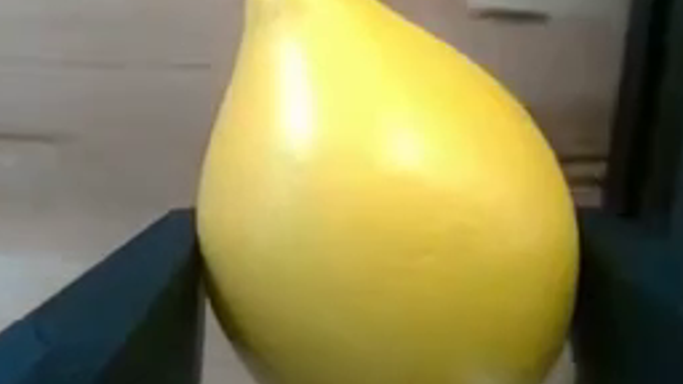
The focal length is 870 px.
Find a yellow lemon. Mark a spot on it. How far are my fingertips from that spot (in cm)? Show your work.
Where the fingertips would meet: pixel (390, 247), depth ≈ 10.9 cm
Yellow lemon: pixel (382, 206), depth ≈ 9.0 cm
Forward = object depth − fingertip depth = 9.0 − 10.9 = -1.9 cm
Right of the fingertips ≈ -0.3 cm
Down from the fingertips ≈ -0.7 cm
Total distance = √(forward² + right² + down²) = √((-1.9)² + (-0.3)² + (-0.7)²) = 2.0 cm
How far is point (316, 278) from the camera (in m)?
0.091
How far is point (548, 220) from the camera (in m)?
0.094
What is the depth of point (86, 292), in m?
0.081
